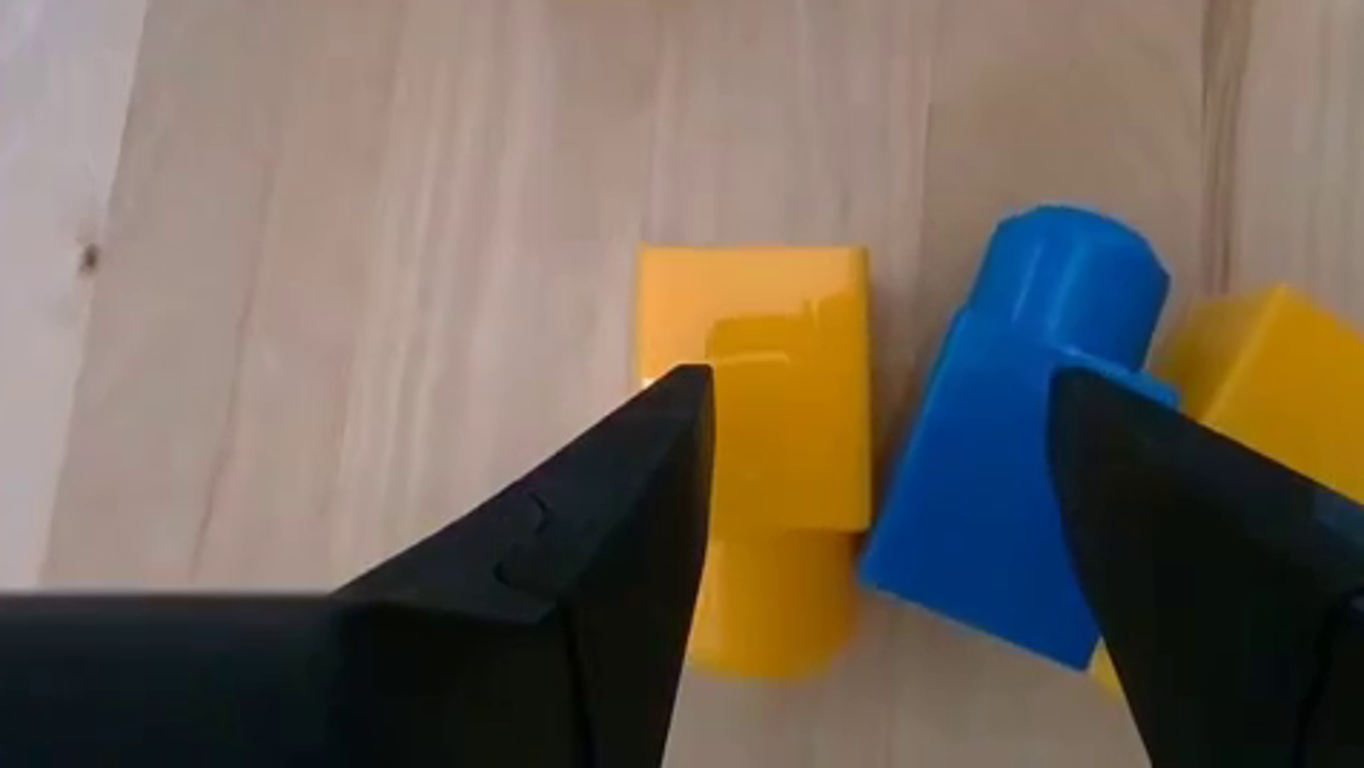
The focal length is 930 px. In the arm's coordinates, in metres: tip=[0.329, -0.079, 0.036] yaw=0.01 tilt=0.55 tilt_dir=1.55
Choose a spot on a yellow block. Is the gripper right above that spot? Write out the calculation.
Yellow block: pixel (757, 411)
Where the gripper would land: (870, 424)
Gap right in the image ≈ -0.014 m
Gap up in the image ≈ 0.001 m
Image right, in the arm's axes = (cos(yaw), sin(yaw)) = (cos(0.01), sin(0.01)) = (1.000, 0.010)
Image up, in the arm's axes = (-sin(yaw), cos(yaw)) = (-0.010, 1.000)
Move = gap right · image right + gap up · image up = -0.014 · (1.000, 0.010) + 0.001 · (-0.010, 1.000) = (-0.014, 0.001) m
New position = tip + move = (0.329, -0.079) + (-0.014, 0.001) = (0.315, -0.078) m
Distance to move = √((-0.014)² + 0.001²) = 0.014 m
Lined up (within 0.02 m)? 0.014 < 0.02, so yes
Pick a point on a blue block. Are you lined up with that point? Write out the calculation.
Blue block: pixel (1021, 439)
Where the gripper would land: (870, 424)
Gap right in the image ≈ 0.020 m
Gap up in the image ≈ -0.002 m
Image right, in the arm's axes = (cos(yaw), sin(yaw)) = (cos(0.01), sin(0.01)) = (1.000, 0.010)
Image up, in the arm's axes = (-sin(yaw), cos(yaw)) = (-0.010, 1.000)
Move = gap right · image right + gap up · image up = 0.020 · (1.000, 0.010) + (-0.002) · (-0.010, 1.000) = (0.020, -0.002) m
New position = tip + move = (0.329, -0.079) + (0.020, -0.002) = (0.349, -0.081) m
Distance to move = √(0.020² + (-0.002)²) = 0.02010 m
Lined up (within 0.02 m)? 0.02010 ≥ 0.02, so no
